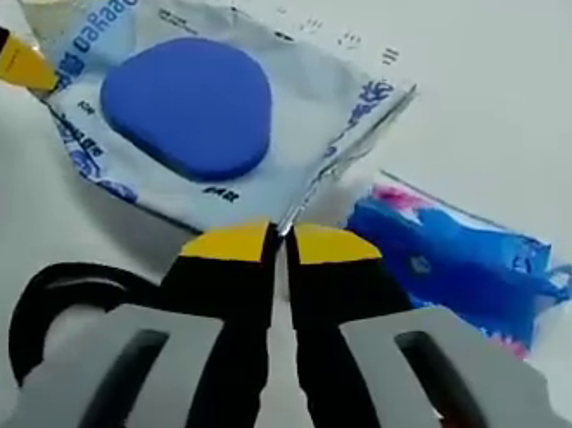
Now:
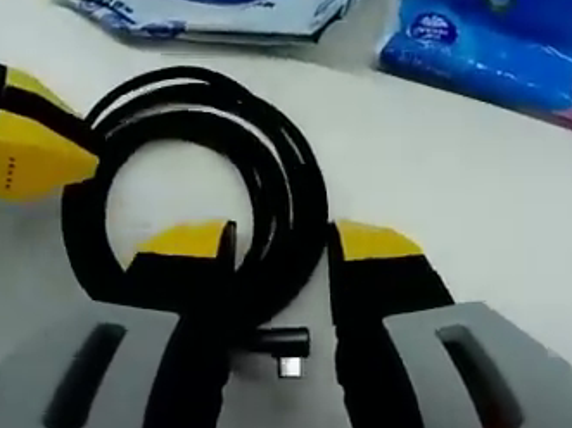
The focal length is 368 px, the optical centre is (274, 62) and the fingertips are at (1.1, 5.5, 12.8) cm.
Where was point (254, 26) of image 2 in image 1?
[207, 216]
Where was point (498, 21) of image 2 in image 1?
[418, 283]
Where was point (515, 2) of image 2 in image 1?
[435, 276]
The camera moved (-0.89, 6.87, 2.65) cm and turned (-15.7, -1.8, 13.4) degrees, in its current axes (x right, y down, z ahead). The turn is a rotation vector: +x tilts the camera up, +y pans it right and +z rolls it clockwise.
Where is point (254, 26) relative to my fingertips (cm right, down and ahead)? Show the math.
Match in image 1: (207, 216)
Lens distortion: too large to triangulate
Depth ≈ 17.7 cm
Right of the camera = (x - centre x) * depth / focal length = (254 - 274) * 17.7 / 368 = -1.0 cm
Down from the camera = (y - centre y) * depth / focal length = (26 - 62) * 17.7 / 368 = -1.7 cm
From the fingertips = (right, down, depth) - fingertips = (-1.0, -1.7, 17.7) - (1.1, 5.5, 12.8) = (-2.1, -7.2, 4.9) cm
Between the fingers? no
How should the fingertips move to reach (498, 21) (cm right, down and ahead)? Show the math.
Match in image 1: (418, 283)
Lens distortion: too large to triangulate
Depth ≈ 15.1 cm
Right of the camera ≈ 10.6 cm
Down from the camera ≈ -2.0 cm
From the fingertips = (right, down, depth) - fingertips = (10.6, -2.0, 15.1) - (1.1, 5.5, 12.8) = (9.5, -7.5, 2.3) cm
Between the fingers? no
